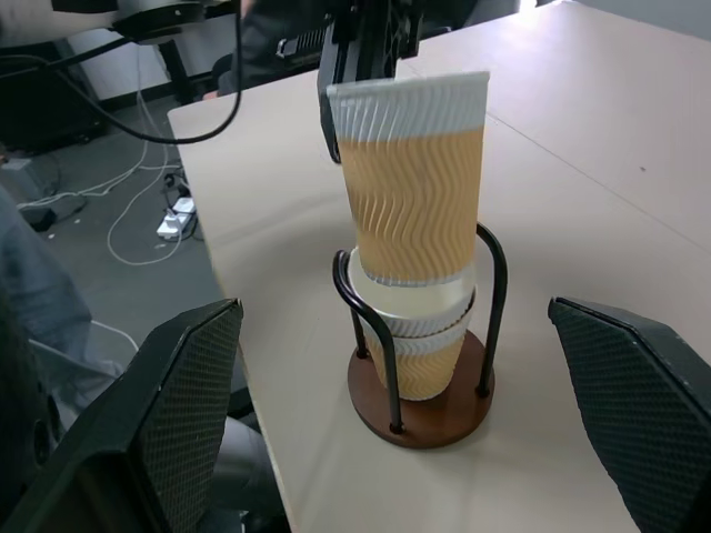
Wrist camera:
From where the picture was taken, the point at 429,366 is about 25.3cm away.
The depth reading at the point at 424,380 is 26.8cm.
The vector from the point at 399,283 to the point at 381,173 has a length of 6.0cm.
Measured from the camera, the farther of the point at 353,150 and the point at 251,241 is the point at 251,241.
